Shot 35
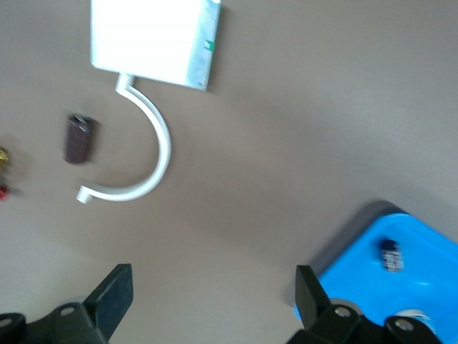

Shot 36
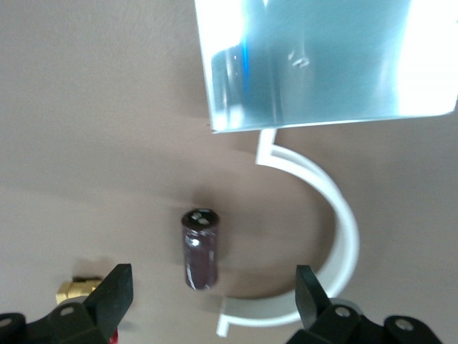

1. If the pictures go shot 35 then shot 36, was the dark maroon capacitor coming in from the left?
Yes
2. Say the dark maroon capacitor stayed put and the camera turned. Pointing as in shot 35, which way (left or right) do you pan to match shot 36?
Left
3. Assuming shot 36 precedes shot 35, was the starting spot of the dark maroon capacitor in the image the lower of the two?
Yes
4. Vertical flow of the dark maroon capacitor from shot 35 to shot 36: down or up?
Down
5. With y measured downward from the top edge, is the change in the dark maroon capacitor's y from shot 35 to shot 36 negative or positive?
Positive
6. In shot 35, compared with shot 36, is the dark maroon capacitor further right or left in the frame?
Left
